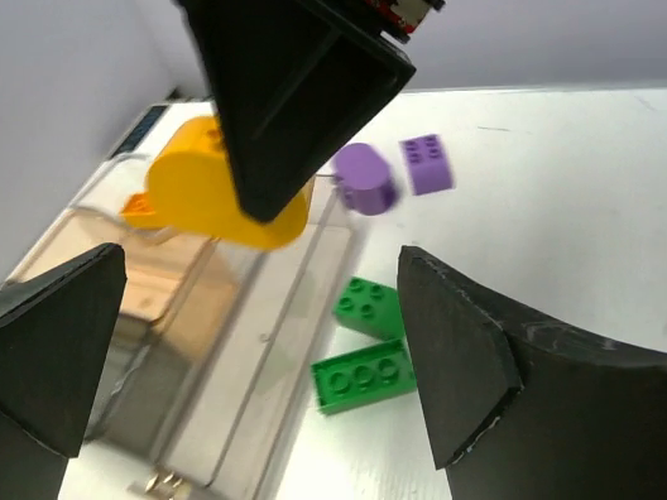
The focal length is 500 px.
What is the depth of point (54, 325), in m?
0.10
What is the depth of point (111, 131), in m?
0.62
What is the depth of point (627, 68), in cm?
46.5
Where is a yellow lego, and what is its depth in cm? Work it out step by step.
Pixel: (188, 196)
Endpoints: (155, 160), (284, 244)
Apparent size = sqrt((284 - 155)^2 + (244 - 160)^2) = 154 px
True size: about 6.0 cm
Distance = focal length * true size / apparent size = 500 * 6.0 / 154 = 19.5 cm
